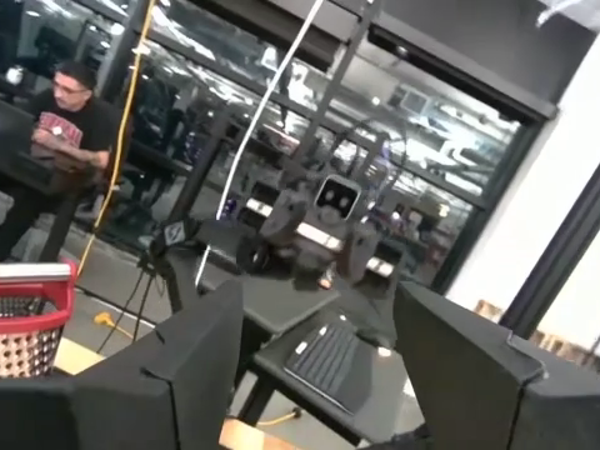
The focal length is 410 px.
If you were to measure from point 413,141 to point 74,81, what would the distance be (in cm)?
252.7

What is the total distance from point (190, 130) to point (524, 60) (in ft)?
8.459

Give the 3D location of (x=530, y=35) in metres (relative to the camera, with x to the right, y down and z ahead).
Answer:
(1.676, -1.380, 3.018)

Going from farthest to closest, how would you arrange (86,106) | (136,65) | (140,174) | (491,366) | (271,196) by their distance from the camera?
(140,174) > (136,65) > (86,106) > (271,196) > (491,366)

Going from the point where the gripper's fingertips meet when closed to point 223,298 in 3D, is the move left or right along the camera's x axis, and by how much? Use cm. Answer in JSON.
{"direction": "left", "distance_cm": 2.2}

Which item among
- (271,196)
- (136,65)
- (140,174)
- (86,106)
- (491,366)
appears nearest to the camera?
(491,366)

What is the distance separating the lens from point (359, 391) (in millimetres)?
988

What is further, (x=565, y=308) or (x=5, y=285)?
(x=565, y=308)

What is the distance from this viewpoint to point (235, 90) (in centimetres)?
317.1

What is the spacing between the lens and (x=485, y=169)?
3.445 m

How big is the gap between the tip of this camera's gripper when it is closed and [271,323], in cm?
86.3

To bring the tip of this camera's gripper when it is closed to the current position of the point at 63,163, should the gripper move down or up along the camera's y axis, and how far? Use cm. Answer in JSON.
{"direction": "up", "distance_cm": 30.3}

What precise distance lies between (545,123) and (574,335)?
5.727 ft

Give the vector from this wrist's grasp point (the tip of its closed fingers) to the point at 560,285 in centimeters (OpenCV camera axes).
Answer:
(34.7, 6.2, 45.0)

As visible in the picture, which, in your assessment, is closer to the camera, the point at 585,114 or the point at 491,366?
the point at 491,366

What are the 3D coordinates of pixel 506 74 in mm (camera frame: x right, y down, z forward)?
(1529, -1117, 3066)

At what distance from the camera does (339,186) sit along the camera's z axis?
1.581 feet

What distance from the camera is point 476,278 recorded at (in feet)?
11.175

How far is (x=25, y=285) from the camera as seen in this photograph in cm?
46.2

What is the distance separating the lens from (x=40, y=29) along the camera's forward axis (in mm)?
2891

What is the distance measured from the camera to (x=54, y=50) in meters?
2.928

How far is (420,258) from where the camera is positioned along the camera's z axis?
3.598 metres

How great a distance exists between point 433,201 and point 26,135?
296.4cm

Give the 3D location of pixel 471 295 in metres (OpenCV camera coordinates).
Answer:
(1.419, 0.586, 3.408)

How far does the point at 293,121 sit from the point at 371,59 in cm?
78.5

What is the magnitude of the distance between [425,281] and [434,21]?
208.7 cm

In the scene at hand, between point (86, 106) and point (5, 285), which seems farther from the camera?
point (86, 106)
